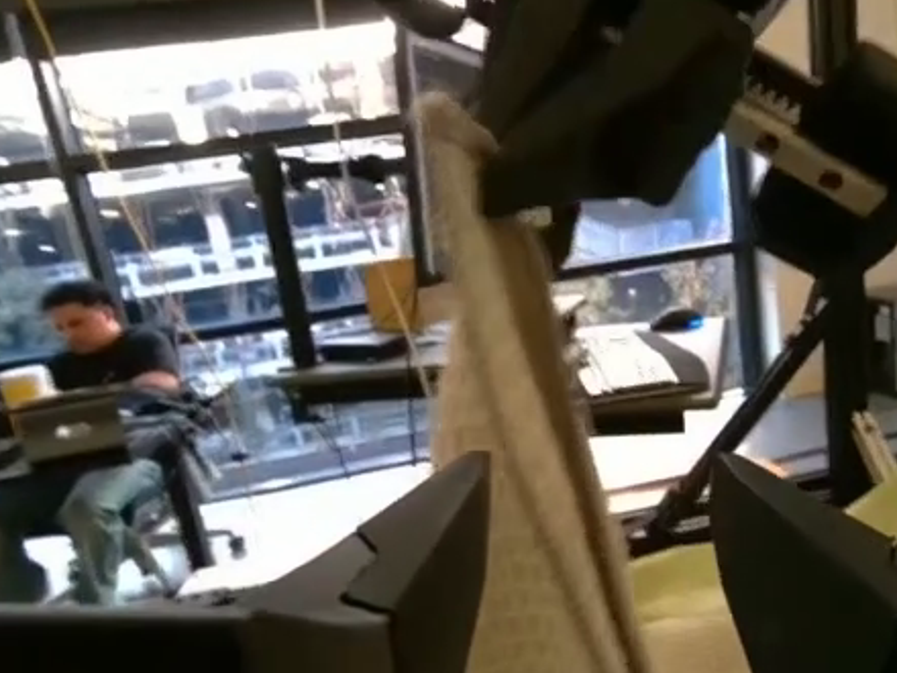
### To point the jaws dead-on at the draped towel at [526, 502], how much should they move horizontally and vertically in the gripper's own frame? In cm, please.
left 1 cm, down 2 cm

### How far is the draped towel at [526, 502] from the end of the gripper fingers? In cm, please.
~4 cm

